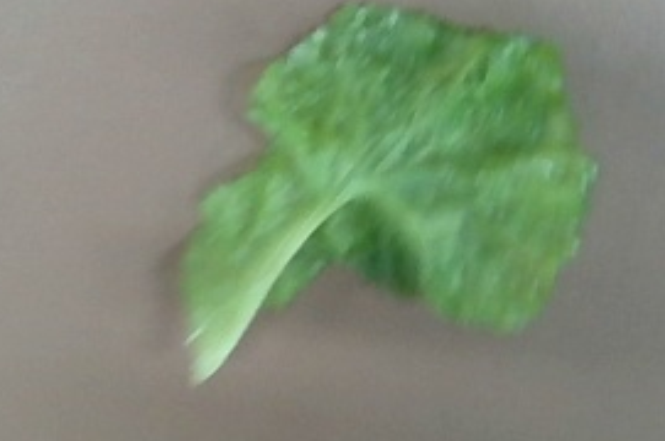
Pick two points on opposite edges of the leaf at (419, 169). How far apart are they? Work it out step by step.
True size ~ 14.2 cm
Edges: (204, 204), (574, 144)
Size in pixels = sqrt((574 - 204)**2 + (204 - 144)**2) = 375 px
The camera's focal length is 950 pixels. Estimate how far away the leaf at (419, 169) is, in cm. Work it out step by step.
Distance = focal length * true size / size in pixels = 950 * 14.2 / 375 = 36.0 cm
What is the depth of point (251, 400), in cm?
39.0
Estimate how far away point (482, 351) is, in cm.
39.0
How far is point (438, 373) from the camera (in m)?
0.391
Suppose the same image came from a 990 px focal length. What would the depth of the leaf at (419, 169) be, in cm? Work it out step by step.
Distance = focal length * true size / size in pixels = 990 * 14.2 / 375 = 37.5 cm
